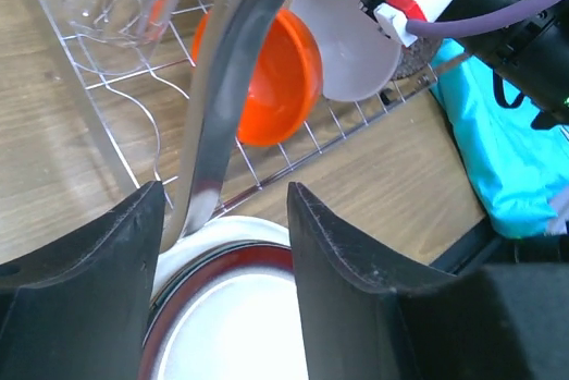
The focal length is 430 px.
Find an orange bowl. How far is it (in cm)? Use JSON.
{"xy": [285, 90], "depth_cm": 31.5}
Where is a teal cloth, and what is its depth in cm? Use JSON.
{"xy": [519, 167], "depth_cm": 58.4}
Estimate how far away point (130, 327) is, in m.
0.102
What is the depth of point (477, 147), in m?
0.560
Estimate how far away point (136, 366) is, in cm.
10.9
